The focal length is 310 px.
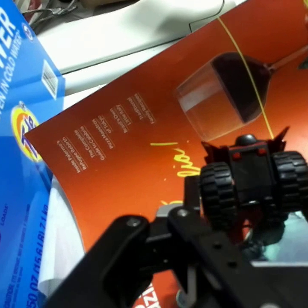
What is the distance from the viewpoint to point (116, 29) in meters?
0.47

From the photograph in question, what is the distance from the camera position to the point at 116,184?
0.860 ft

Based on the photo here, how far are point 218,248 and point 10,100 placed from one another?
9.13 inches

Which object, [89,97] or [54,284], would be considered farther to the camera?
[89,97]

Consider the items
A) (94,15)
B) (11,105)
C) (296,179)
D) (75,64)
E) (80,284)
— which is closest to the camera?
(80,284)

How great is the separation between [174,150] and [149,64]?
7.1cm

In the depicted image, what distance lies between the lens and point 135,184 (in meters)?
0.26

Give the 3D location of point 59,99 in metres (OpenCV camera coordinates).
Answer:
(-0.105, -0.062, 0.372)

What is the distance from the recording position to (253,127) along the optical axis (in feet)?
0.82

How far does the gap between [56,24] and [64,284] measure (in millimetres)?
547

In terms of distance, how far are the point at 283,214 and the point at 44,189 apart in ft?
0.66

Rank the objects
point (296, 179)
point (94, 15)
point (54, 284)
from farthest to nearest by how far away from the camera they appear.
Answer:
point (94, 15)
point (54, 284)
point (296, 179)

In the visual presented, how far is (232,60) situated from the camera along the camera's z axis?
0.24 m

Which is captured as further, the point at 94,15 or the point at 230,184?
the point at 94,15

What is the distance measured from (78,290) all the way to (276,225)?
4.23 inches

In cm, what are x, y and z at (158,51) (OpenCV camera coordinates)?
(0.6, -12.9, 39.9)

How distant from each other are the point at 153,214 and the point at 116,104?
0.09 metres

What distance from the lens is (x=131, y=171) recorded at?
10.34 inches

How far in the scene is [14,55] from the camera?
0.30 metres

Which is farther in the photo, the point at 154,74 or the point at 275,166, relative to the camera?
the point at 154,74

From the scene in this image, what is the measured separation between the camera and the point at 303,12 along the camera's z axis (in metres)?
0.23

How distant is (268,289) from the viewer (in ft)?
0.24

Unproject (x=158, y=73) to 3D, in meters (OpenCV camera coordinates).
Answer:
(0.004, -0.063, 0.246)
